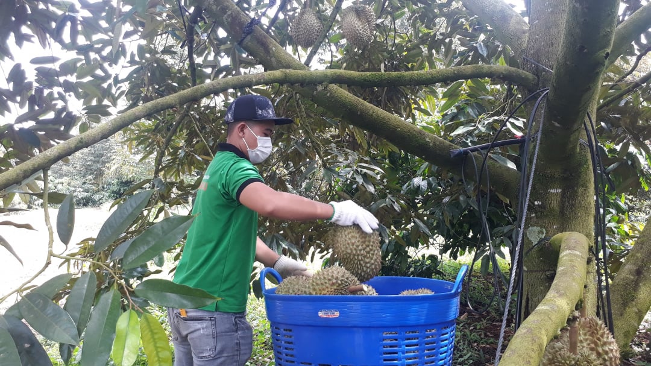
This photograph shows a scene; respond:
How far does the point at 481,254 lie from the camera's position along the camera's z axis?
2439 mm

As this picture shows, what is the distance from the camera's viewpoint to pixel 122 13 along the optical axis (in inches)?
82.7

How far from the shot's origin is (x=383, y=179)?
2904mm

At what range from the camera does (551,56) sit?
6.19ft

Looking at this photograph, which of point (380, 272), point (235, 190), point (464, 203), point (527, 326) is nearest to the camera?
point (527, 326)

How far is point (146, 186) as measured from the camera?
8.18 ft

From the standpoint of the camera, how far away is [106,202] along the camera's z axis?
65.6 ft

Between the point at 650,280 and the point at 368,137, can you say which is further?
the point at 368,137

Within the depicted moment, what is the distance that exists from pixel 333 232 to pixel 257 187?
431mm

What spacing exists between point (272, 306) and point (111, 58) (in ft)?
5.59

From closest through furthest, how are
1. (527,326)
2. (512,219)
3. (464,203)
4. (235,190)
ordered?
(527,326) < (235,190) < (464,203) < (512,219)

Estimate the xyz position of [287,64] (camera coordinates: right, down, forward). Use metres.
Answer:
(-0.17, -0.54, 2.08)

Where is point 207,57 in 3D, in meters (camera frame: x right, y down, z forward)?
(-0.78, -0.83, 3.04)

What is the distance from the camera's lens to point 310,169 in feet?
6.02

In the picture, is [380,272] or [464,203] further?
[380,272]

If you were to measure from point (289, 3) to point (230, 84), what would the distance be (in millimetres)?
1773

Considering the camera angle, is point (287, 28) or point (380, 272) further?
point (380, 272)

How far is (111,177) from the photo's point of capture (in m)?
20.0

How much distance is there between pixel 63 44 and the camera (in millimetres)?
2148

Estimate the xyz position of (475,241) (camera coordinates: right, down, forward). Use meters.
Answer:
(1.04, 0.41, 3.21)

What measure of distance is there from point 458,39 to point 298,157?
1.14 m

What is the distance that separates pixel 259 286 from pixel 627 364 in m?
2.14

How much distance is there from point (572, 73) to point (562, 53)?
6cm
